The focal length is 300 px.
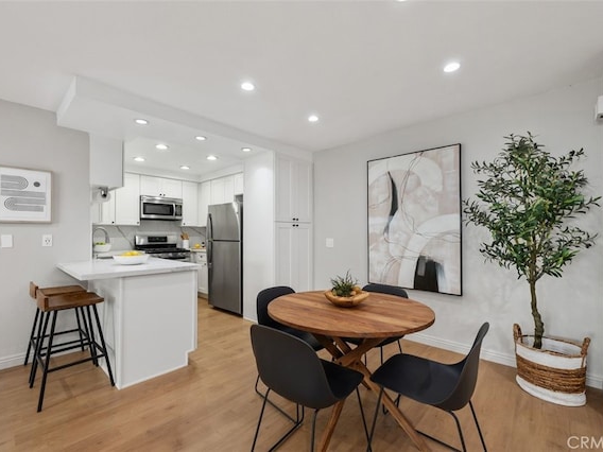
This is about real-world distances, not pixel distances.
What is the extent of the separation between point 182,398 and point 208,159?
3.43 meters

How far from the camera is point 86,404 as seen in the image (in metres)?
2.06

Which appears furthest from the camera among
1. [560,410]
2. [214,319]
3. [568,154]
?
[214,319]

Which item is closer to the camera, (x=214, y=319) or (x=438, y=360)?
(x=438, y=360)

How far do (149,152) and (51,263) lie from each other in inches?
80.2

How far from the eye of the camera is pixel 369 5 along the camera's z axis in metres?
1.61

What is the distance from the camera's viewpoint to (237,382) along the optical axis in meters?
2.45

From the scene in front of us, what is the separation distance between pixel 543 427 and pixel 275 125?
11.0 feet

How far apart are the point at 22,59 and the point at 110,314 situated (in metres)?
2.00

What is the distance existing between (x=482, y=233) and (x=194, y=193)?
16.3 ft

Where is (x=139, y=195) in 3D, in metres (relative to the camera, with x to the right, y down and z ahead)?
(-2.84, -0.53, 5.09)

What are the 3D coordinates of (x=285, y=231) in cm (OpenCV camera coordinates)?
(-23, 8, 406)

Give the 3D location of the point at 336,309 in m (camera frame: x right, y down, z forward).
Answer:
(0.22, 0.54, 1.93)

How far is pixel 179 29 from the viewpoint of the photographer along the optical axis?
175 cm

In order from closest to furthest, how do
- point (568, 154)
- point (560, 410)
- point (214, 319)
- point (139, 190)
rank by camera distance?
point (560, 410), point (568, 154), point (214, 319), point (139, 190)

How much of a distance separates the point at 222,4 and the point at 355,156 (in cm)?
269

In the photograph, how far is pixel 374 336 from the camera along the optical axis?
57.1 inches

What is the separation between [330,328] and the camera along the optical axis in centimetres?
153

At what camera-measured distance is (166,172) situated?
5475mm

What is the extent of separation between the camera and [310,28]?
1.77 meters

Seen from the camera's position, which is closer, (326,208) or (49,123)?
(49,123)

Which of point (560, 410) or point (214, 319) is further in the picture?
point (214, 319)

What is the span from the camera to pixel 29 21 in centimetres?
166
